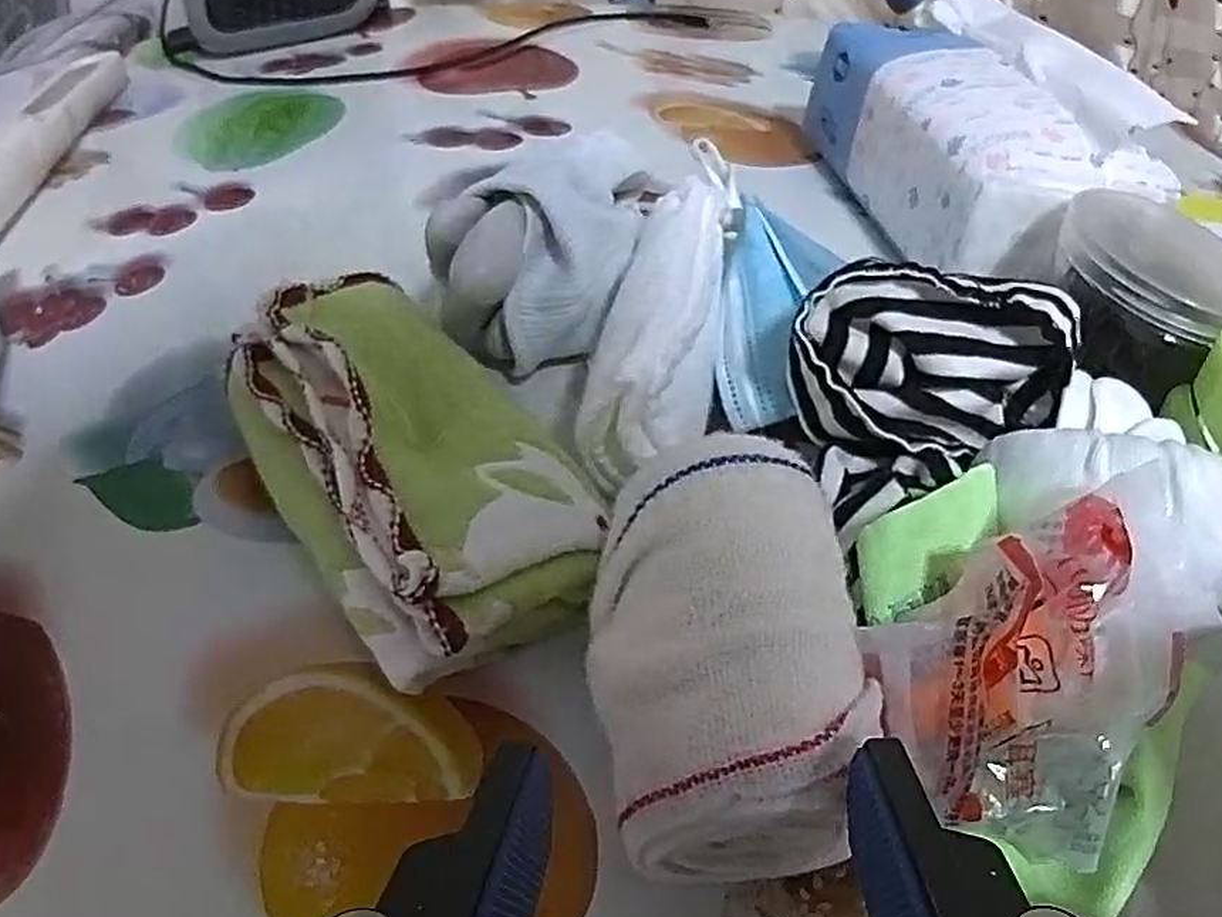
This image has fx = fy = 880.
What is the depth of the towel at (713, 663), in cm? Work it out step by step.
Actual size ≈ 4.4 cm
Endpoints: (591, 690), (854, 634)
Apparent size = sqrt((854 - 591)^2 + (690 - 634)^2) = 269 px
Distance from the camera = focal length * actual size / apparent size = 880 * 4.4 / 269 = 14.4 cm
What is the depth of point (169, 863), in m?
0.137
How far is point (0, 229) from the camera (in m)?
0.261
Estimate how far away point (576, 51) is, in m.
0.419
